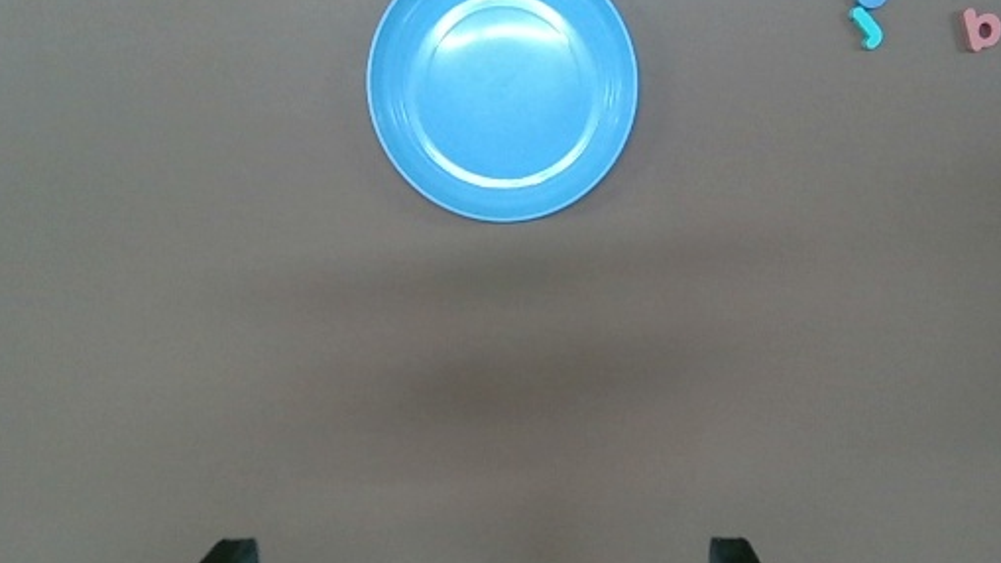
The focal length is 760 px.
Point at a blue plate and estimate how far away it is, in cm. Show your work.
Pixel: (500, 65)
Edges: (368, 83), (636, 83)
Apparent span = 636 - 368 = 268 px
Real span ~ 19.6 cm
Distance = focal length * real span / apparent span = 760 * 19.6 / 268 = 55.6 cm
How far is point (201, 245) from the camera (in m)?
0.60
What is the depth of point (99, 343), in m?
0.62
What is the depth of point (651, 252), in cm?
60.9
